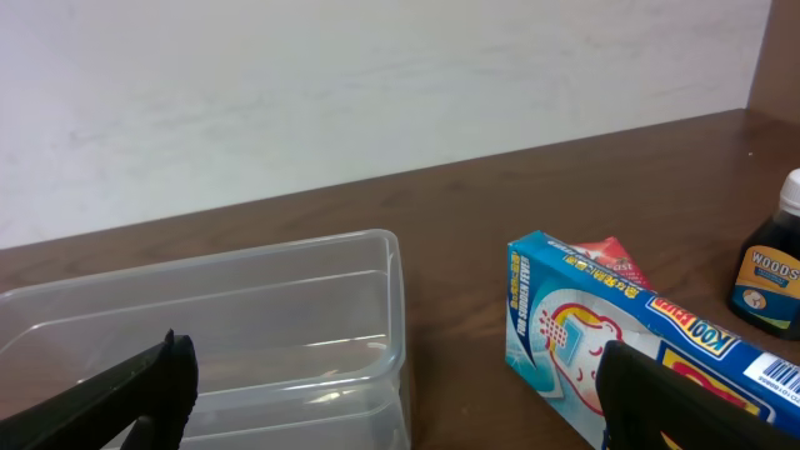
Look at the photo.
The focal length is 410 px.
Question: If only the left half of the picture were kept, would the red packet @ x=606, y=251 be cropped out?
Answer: yes

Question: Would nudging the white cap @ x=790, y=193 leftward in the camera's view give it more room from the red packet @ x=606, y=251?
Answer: no

